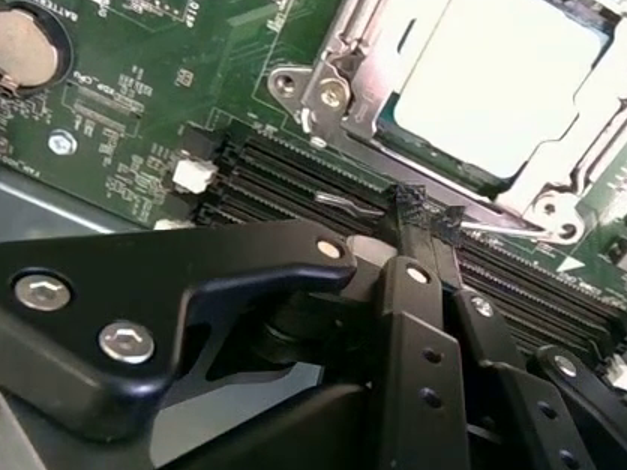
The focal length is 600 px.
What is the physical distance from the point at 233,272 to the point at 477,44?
91mm

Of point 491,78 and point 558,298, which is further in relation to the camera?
point 558,298

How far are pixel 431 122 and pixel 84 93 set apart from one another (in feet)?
0.319

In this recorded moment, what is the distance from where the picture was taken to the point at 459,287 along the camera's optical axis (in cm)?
12.6

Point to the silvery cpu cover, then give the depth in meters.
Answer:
(357, 23), 0.151 meters

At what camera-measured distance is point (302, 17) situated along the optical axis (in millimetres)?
158

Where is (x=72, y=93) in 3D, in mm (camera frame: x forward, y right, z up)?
(176, -67, 39)

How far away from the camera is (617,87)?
5.88 inches

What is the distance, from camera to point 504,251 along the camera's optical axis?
0.183 meters

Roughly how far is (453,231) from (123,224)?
4.11 inches

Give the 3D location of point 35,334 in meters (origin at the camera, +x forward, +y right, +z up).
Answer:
(0.069, -0.031, -0.011)

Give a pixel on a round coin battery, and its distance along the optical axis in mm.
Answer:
(17, 44), 165 mm

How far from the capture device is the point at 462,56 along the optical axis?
5.85 inches

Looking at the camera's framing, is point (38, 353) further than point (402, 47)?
No

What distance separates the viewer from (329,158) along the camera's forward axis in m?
0.175

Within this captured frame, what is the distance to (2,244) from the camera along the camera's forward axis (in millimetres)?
81

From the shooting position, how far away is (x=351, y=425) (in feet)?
0.262

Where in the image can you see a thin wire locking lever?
(330, 198)

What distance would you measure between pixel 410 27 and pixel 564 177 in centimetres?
6.1

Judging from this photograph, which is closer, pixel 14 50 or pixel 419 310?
pixel 419 310
